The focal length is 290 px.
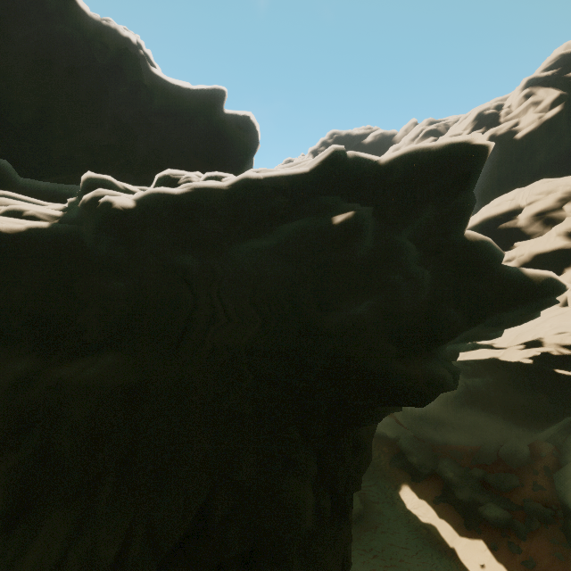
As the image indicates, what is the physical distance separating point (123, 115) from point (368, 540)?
4248 cm

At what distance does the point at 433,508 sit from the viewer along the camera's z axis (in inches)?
746

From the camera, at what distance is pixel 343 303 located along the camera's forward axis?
6.91 metres

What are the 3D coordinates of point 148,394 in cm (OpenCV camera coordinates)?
(-379, 302, 789)

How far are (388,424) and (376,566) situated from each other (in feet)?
52.9

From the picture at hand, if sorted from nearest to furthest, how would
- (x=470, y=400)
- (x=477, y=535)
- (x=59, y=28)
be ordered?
(x=477, y=535) < (x=470, y=400) < (x=59, y=28)

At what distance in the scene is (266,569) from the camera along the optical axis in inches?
247

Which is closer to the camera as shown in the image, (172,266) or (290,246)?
(290,246)

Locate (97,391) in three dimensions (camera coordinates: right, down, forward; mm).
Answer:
(-4862, 2737, 7391)

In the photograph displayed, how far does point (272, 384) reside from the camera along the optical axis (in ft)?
25.0

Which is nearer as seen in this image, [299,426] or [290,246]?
[290,246]

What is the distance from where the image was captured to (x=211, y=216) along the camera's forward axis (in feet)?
27.8

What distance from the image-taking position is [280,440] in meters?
7.33

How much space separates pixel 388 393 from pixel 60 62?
3866 centimetres

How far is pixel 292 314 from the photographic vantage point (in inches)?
293

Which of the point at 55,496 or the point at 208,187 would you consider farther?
the point at 208,187

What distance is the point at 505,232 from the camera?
1113 inches

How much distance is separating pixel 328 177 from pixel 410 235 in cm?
298

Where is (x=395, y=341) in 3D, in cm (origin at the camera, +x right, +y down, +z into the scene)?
(297, 150, 768)

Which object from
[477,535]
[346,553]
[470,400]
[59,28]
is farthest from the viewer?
[59,28]

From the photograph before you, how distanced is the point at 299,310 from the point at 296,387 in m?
1.92

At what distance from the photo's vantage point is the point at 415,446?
24.5 m

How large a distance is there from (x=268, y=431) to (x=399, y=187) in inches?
290
